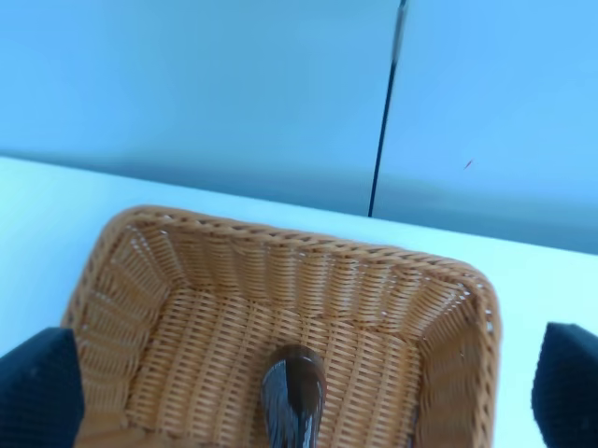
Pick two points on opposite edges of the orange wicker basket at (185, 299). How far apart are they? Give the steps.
Physical span: about 29.6 cm
Edges: (71, 327), (499, 327)
Span in the image = 499 - 71 = 428 px
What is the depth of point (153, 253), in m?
0.46
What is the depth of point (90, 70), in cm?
43.1
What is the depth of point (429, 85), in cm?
38.5
